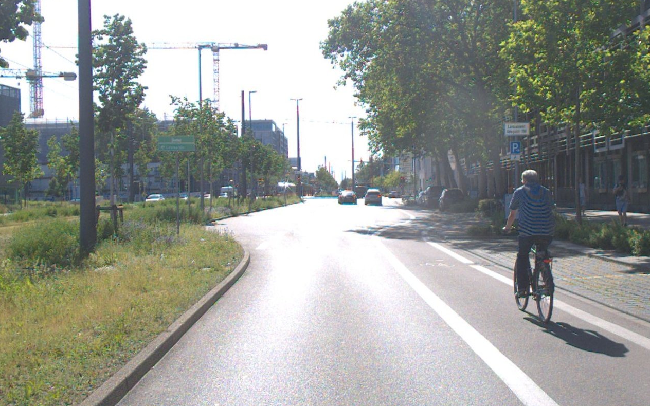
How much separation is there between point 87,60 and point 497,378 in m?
14.4

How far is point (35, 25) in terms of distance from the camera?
10.6 metres

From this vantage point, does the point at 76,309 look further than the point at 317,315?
No

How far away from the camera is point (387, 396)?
20.4 ft

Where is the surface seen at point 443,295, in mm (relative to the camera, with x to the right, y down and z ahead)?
(1798, 1336, 12643)

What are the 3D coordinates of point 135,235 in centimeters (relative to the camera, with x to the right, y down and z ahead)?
(-498, 81, 2187)

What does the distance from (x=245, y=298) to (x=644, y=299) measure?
573 cm

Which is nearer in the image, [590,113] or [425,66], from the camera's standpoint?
[590,113]

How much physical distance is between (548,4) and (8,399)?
20.1 metres

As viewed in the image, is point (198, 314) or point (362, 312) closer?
point (198, 314)

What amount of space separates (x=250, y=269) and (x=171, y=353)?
8774 mm

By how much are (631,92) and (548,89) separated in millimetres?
3448

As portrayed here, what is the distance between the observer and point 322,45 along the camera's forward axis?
157 ft

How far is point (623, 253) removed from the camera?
1850 cm

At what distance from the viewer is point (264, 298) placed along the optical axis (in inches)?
485

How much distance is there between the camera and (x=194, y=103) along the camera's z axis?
39981 mm

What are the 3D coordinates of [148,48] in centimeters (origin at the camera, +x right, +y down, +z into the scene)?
(-468, -393, 2207)

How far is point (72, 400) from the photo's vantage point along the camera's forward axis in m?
5.86

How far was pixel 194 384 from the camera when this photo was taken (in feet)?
22.3

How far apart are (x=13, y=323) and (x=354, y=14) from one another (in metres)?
36.8

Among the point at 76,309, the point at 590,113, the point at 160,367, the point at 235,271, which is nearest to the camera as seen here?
the point at 160,367

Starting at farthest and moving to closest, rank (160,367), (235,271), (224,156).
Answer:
(224,156), (235,271), (160,367)

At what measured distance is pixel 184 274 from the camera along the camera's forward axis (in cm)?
1421
